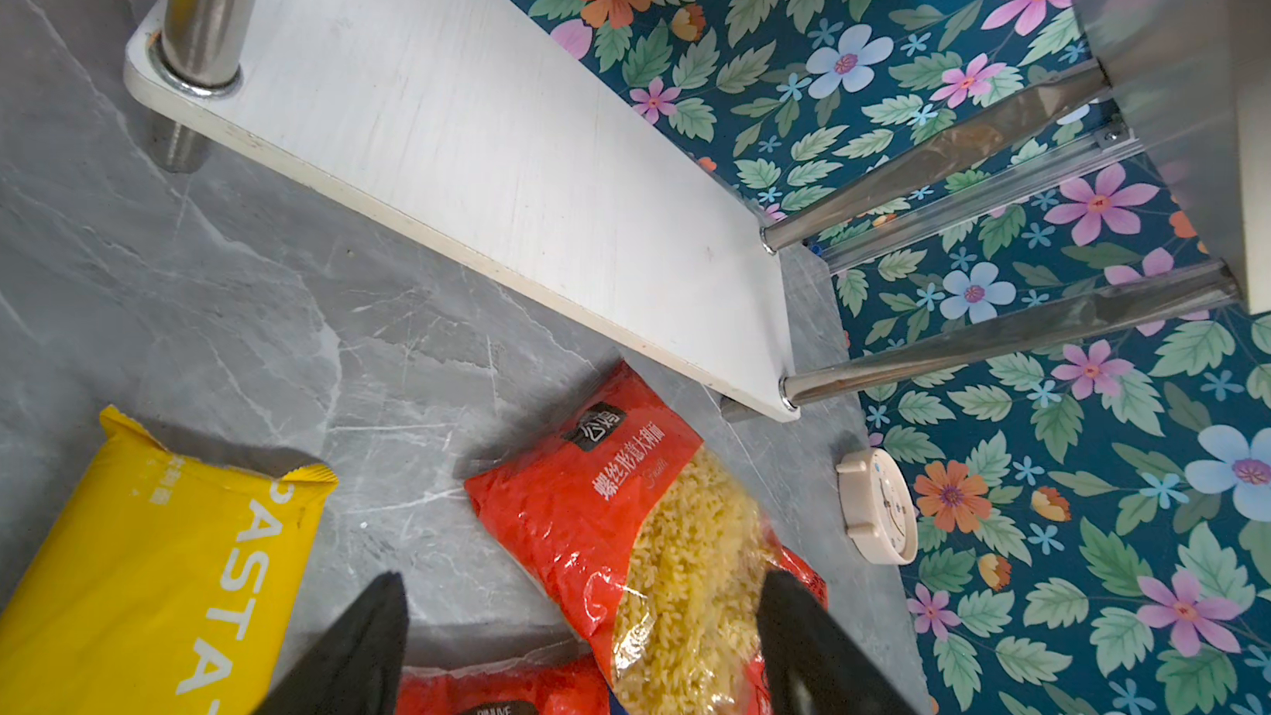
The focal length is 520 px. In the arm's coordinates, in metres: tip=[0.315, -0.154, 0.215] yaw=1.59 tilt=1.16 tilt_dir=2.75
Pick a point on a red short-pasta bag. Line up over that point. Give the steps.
Red short-pasta bag: pixel (616, 510)
Where the gripper would land: (278, 623)
Error right in the image ≈ 0.148 m
Error up in the image ≈ 0.051 m
Image right, in the arm's axes = (cos(yaw), sin(yaw)) = (cos(1.59), sin(1.59)) = (-0.019, 1.000)
Image up, in the arm's axes = (-sin(yaw), cos(yaw)) = (-1.000, -0.019)
Move = error right * image right + error up * image up = 0.148 * (-0.019, 1.000) + 0.051 * (-1.000, -0.019) = (-0.054, 0.147) m
New position = tip + move = (0.315, -0.154) + (-0.054, 0.147) = (0.261, -0.007) m
Distance to move = sqrt((-0.054)^2 + 0.147^2) = 0.157 m
Lined up before moving (within 0.02 m)? 0.157 >= 0.02, so no
